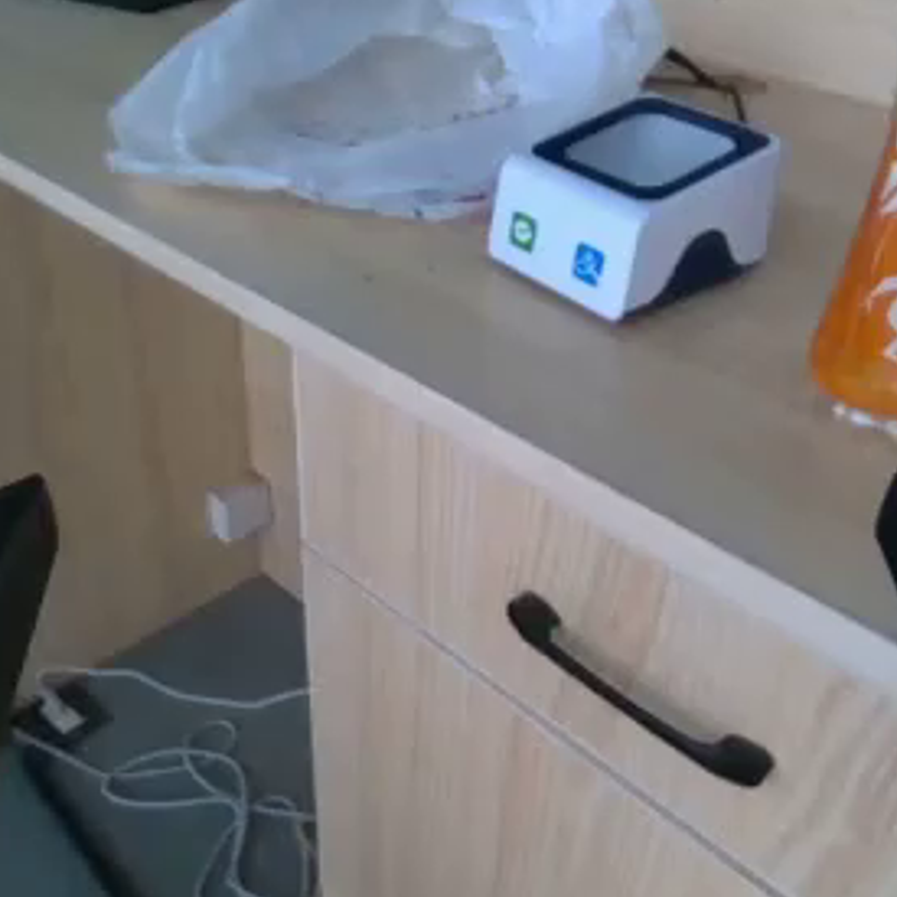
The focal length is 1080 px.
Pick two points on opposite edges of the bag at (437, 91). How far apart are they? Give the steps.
Actual span ≈ 31.8 cm
Edge pixels: (132, 91), (637, 91)
Apparent span = 637 - 132 = 505 px
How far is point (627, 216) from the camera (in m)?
0.48
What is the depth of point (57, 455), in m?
1.42
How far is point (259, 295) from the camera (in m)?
0.55
